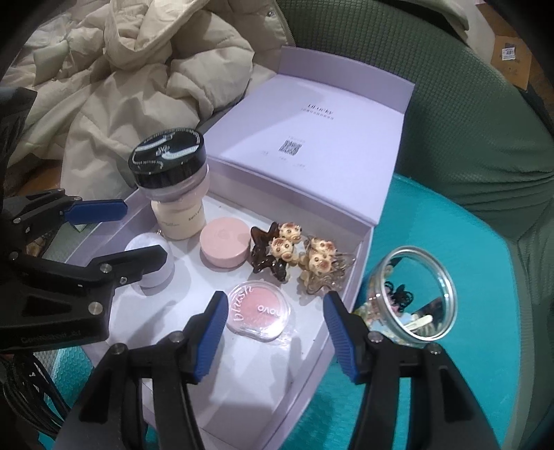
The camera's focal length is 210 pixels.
far object the spot at pixel (331, 71) vs the spot at pixel (229, 163): spot at pixel (331, 71)
depth of the spot at pixel (237, 390) (centimeters): 14
the spot at pixel (237, 390) ↔ the spot at pixel (361, 128) distance (centimeters): 30
the spot at pixel (338, 241) ↔ the spot at pixel (229, 163) distance (centimeters): 14
the spot at pixel (338, 241) z distance from camera (centimeters): 21
measured distance the spot at pixel (331, 71) to the spot at pixel (179, 250) (centimeters): 34
